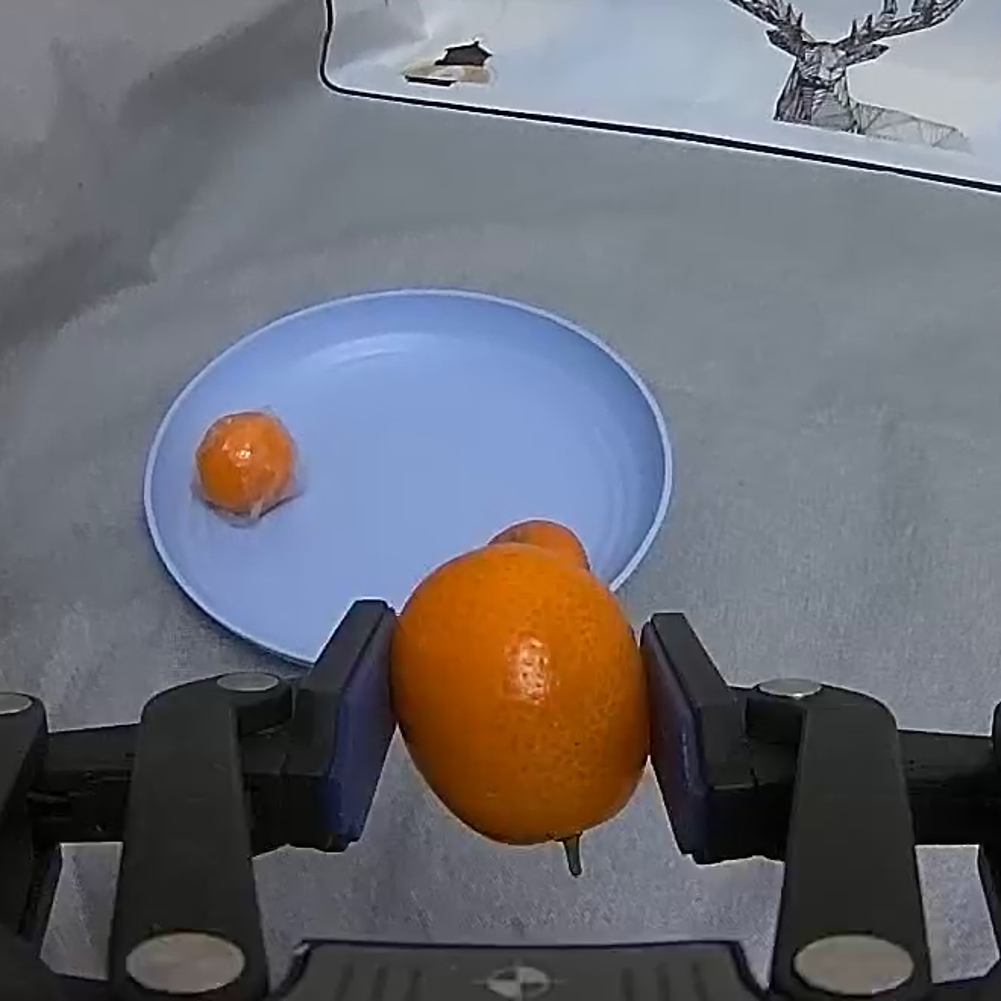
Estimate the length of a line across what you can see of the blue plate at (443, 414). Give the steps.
Real span ≈ 19.9 cm
Opposite edges: (149, 523), (655, 400)
Apparent span = sqrt((655 - 149)^2 + (523 - 400)^2) = 521 px
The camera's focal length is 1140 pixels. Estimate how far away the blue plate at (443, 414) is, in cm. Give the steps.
Distance from the camera = focal length * real span / apparent span = 1140 * 19.9 / 521 = 43.5 cm
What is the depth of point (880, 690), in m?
0.364
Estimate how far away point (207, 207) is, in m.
0.578
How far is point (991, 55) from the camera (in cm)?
67.7
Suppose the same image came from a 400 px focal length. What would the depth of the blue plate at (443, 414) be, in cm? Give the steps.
Distance from the camera = focal length * real span / apparent span = 400 * 19.9 / 521 = 15.3 cm
